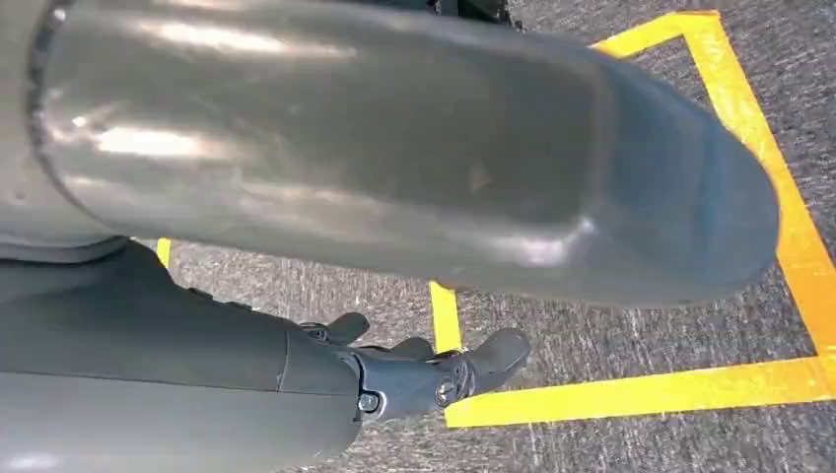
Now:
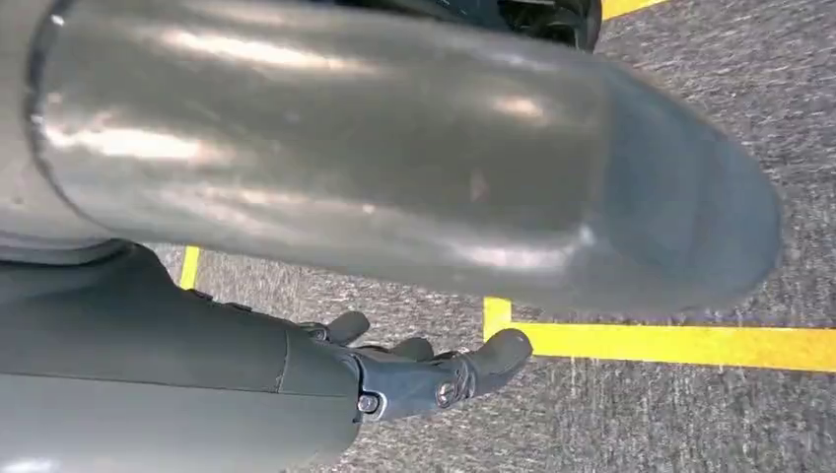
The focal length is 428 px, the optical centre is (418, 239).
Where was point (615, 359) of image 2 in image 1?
[568, 419]
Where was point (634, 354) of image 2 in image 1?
[584, 412]
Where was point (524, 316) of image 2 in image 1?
hidden
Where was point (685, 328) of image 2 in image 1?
[625, 380]
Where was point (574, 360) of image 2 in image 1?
[531, 425]
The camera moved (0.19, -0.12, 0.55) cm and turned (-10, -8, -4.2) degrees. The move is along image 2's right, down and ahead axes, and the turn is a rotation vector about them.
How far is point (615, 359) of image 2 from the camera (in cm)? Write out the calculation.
In image 1: (568, 419)
Lens distortion: small
Without the rotation = (568, 419) rotated by (10, 8, 4.2) degrees = (616, 356)
Parallax in y = 356 - 359 = -3 px, too small to triangulate
Estimated depth ~ 46.9 cm
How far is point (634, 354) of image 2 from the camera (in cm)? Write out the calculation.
In image 1: (584, 412)
Lens distortion: small
Without the rotation = (584, 412) rotated by (10, 8, 4.2) degrees = (634, 352)
Parallax in y = 352 - 354 = -2 px, too small to triangulate
Estimated depth ~ 46.0 cm
